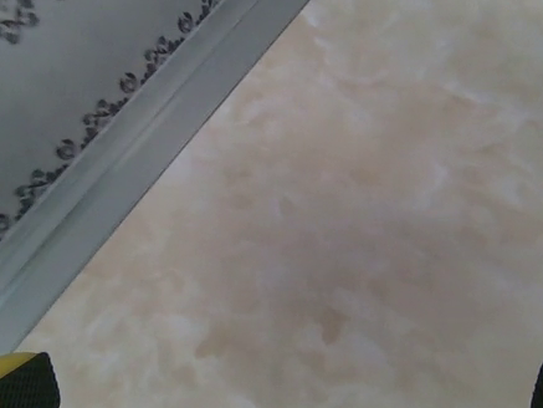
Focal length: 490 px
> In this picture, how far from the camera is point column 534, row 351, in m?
0.169 m
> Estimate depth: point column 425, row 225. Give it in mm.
198 mm
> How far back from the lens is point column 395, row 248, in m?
0.197 m
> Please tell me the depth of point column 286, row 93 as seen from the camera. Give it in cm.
24.5 cm
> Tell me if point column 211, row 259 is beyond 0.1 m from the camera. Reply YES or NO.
YES
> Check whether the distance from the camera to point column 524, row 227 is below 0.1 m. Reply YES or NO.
NO
